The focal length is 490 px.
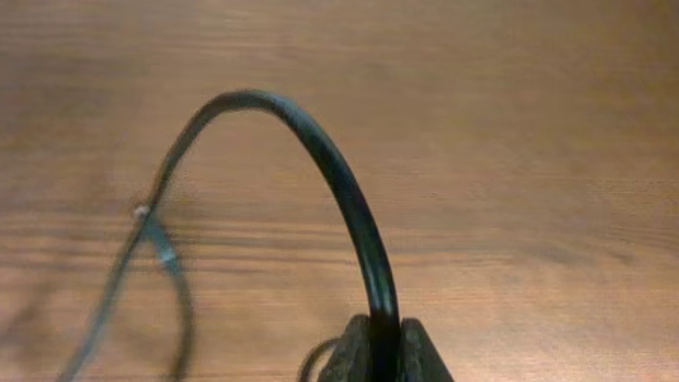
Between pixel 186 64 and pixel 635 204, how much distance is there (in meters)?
0.39

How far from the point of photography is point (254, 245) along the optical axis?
1.203 ft

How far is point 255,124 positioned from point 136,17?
139 mm

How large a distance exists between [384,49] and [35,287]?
311mm

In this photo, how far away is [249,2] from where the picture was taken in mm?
421

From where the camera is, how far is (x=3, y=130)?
15.15 inches

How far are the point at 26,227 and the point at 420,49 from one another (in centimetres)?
32.7

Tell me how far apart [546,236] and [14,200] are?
0.39m

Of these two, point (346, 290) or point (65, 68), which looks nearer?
point (346, 290)

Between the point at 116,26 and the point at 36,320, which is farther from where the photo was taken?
the point at 116,26

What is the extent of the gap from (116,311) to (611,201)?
15.01 inches

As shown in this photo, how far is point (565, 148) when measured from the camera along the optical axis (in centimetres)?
39.4

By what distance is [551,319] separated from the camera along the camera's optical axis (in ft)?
1.17

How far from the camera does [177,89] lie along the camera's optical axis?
0.40 metres

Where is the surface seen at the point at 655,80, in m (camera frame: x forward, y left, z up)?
(0.414, -0.289, 0.100)

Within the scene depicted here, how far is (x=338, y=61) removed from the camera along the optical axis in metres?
0.41

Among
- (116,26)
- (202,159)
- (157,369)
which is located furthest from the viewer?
(116,26)

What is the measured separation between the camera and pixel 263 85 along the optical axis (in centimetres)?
40.1

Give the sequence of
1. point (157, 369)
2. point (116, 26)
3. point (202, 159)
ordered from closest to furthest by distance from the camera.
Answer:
point (157, 369) < point (202, 159) < point (116, 26)

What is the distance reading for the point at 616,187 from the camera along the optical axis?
1.264ft

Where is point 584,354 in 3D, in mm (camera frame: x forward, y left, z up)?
(351, -181, -120)

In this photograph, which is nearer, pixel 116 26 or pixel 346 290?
pixel 346 290

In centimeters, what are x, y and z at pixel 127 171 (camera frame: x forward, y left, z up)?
(37.9, 15.6, 1.5)
